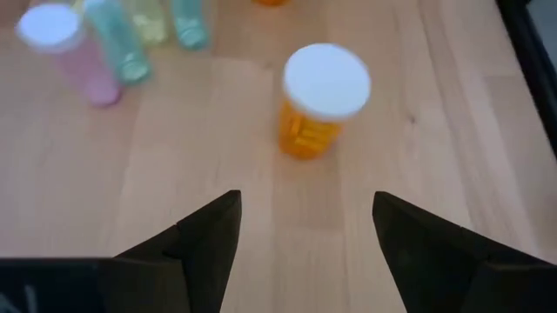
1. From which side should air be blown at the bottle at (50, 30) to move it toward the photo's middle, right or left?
left
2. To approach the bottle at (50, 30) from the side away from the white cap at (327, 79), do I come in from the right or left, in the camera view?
left
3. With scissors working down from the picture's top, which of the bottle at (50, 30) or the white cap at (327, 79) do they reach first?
the bottle
